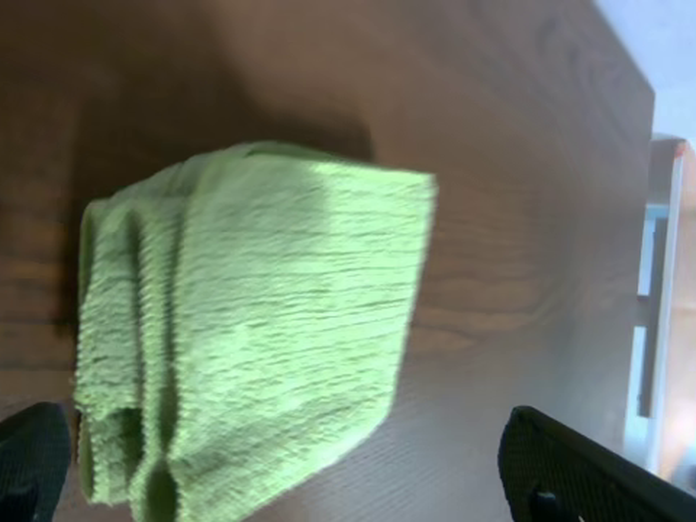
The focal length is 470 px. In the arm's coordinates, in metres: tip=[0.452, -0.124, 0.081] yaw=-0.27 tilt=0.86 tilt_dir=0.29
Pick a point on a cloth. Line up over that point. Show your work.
Cloth: at (253, 254)
Where the gripper would land: (143, 373)
Error right in the image ~ 0.031 m
Error up in the image ~ 0.034 m
Image right, in the arm's axes = (cos(yaw), sin(yaw)) = (cos(-0.27), sin(-0.27)) = (0.964, -0.267)
Image up, in the arm's axes = (-sin(yaw), cos(yaw)) = (0.267, 0.964)
Move = error right * image right + error up * image up = 0.031 * (0.964, -0.267) + 0.034 * (0.267, 0.964) = (0.039, 0.024) m
New position = tip + move = (0.452, -0.124) + (0.039, 0.024) = (0.491, -0.100) m
Length of the move = sqrt(0.039**2 + 0.024**2) = 0.046 m
Lined up to begin with (within 0.02 m)? 0.046 >= 0.02, so no
